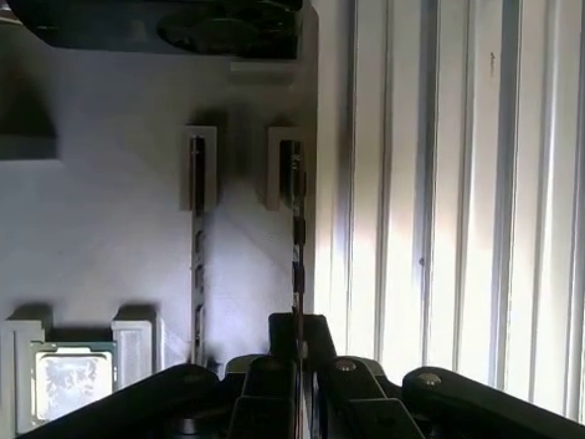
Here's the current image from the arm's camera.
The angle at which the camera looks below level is 78 degrees.
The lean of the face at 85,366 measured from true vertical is 87 degrees.
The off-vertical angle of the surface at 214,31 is 6 degrees.
